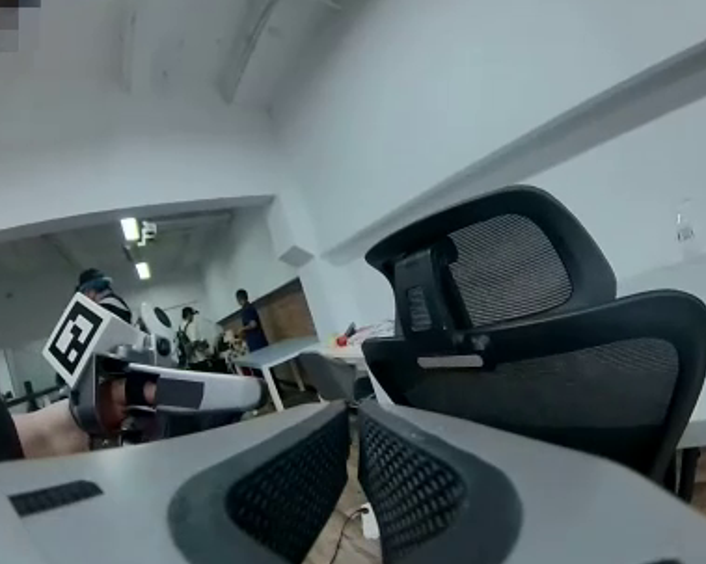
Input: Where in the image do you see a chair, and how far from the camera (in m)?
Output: column 565, row 360, 0.25 m
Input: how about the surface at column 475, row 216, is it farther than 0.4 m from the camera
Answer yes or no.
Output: No.
